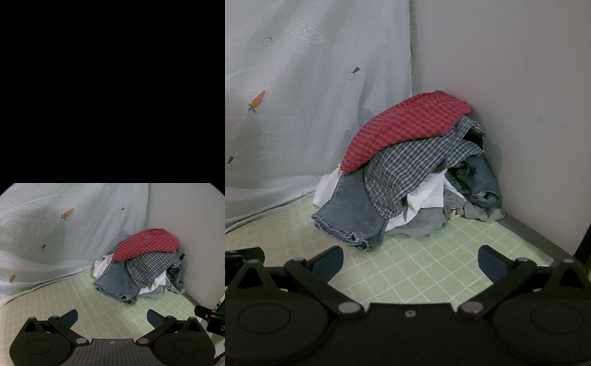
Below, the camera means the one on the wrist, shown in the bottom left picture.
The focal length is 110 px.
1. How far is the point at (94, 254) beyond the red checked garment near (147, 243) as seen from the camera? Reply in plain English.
6.9 inches, approximately.
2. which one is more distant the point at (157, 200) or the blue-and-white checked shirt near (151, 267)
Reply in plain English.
It would be the point at (157, 200).
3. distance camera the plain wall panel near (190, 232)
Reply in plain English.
It's 15.4 inches away.
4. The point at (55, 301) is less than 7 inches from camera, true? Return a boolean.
false
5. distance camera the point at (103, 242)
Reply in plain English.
I'd estimate 22.3 inches.
